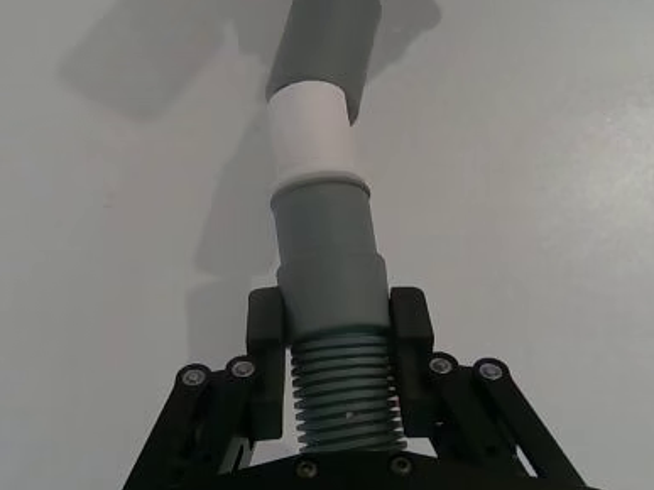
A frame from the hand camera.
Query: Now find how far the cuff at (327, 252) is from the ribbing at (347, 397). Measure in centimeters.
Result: Best guess: 3.5 centimeters.
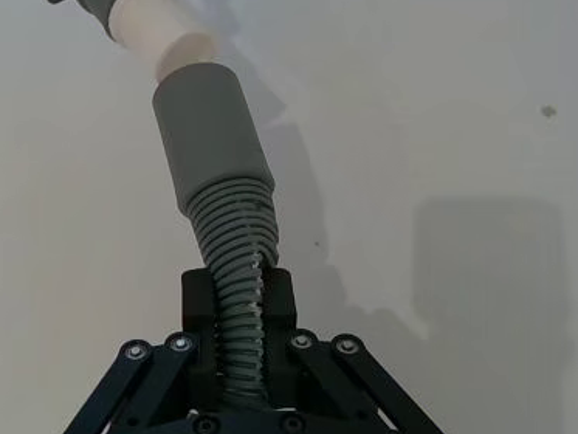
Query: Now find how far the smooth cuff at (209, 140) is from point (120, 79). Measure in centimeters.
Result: Best guess: 15.8 centimeters.
